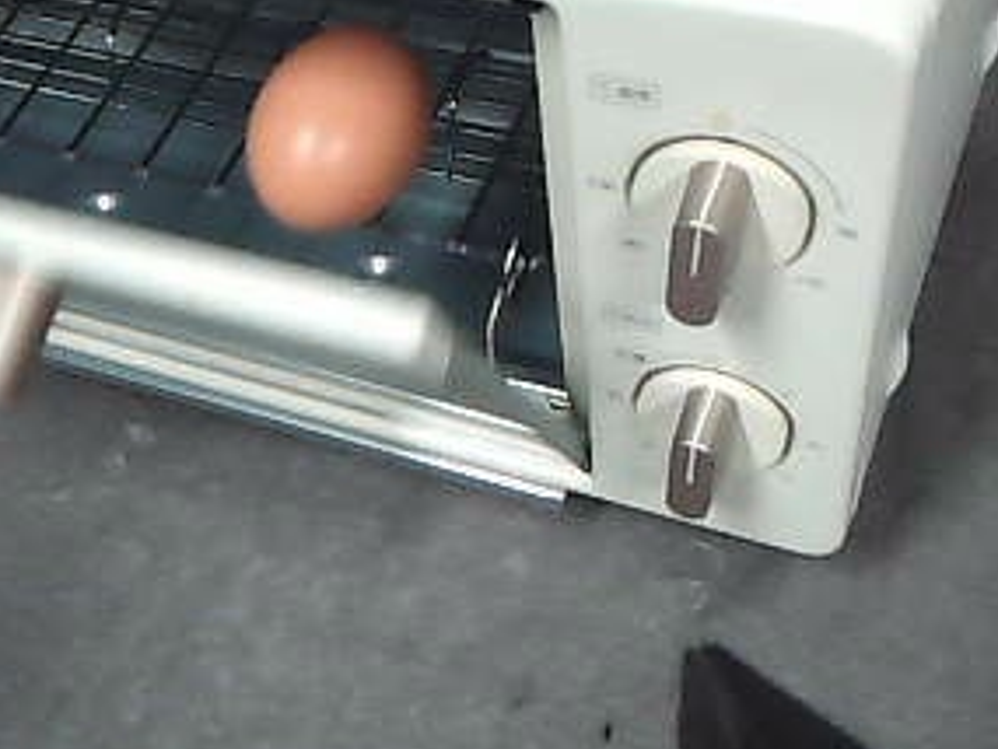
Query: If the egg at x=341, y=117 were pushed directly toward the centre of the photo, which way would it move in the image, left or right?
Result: Right
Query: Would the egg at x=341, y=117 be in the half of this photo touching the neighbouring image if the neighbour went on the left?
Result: Yes
